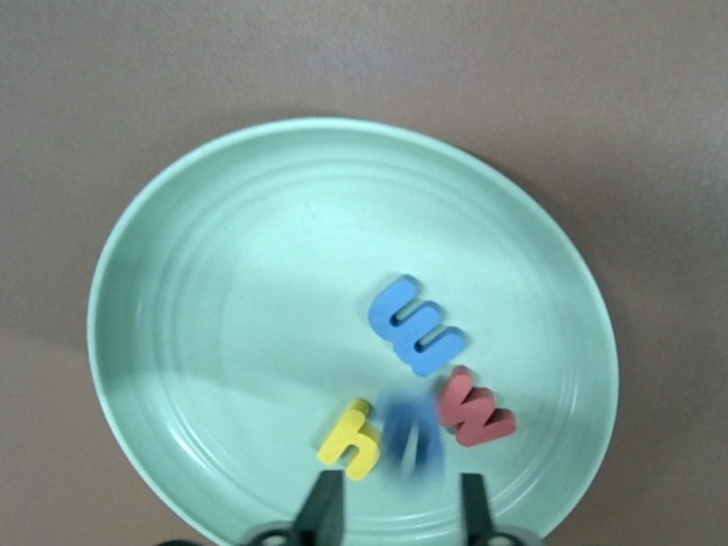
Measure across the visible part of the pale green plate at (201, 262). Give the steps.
Physical size ≈ 19.4 cm
Opposite edges: (100, 257), (606, 446)
Size in the image = √((606 − 100)² + (446 − 257)²) = 540 px
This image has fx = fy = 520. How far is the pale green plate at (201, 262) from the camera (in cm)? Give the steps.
Depth = focal length × physical size / size in the image = 520 × 19.4 / 540 = 18.7 cm
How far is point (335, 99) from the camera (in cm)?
18.0
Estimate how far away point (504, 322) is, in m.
0.20
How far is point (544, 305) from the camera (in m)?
0.19
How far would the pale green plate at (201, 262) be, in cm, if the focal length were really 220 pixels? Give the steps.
Depth = focal length × physical size / size in the image = 220 × 19.4 / 540 = 7.9 cm
